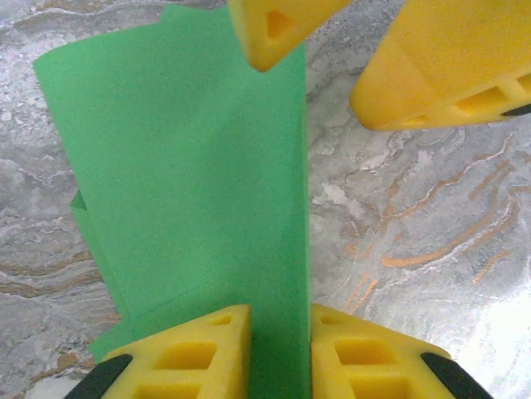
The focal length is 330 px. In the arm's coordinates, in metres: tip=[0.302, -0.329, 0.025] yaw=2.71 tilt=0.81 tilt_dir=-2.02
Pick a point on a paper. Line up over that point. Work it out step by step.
Paper: pixel (191, 165)
Spot straight below the gripper: (274, 322)
Error right in the picture ≈ -0.028 m
Error up in the picture ≈ 0.050 m
Picture right, in the arm's axes = (cos(yaw), sin(yaw)) = (cos(2.71), sin(2.71)) = (-0.908, 0.418)
Picture up, in the arm's axes = (-sin(yaw), cos(yaw)) = (-0.418, -0.908)
Move = error right × picture right + error up × picture up = -0.028 × (-0.908, 0.418) + 0.050 × (-0.418, -0.908) = (0.005, -0.057) m
Goal = tip + move = (0.302, -0.329) + (0.005, -0.057) = (0.307, -0.386) m
Length of the move = √(0.005² + (-0.057)²) = 0.057 m
Already lined up (within 0.02 m)? 0.057 ≥ 0.02, so no
